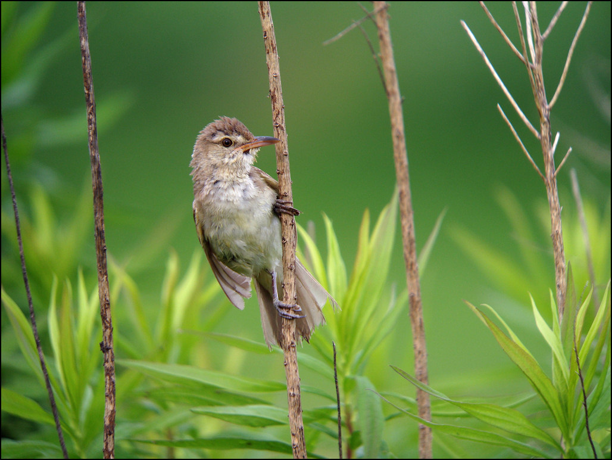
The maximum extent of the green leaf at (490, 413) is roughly 12.9 centimetres.
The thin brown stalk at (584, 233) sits 64.0 centimetres from the camera.
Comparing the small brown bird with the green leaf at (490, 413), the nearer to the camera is the green leaf.
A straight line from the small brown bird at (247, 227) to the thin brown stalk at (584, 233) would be 25.9 centimetres long.
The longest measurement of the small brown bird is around 19.1 centimetres.
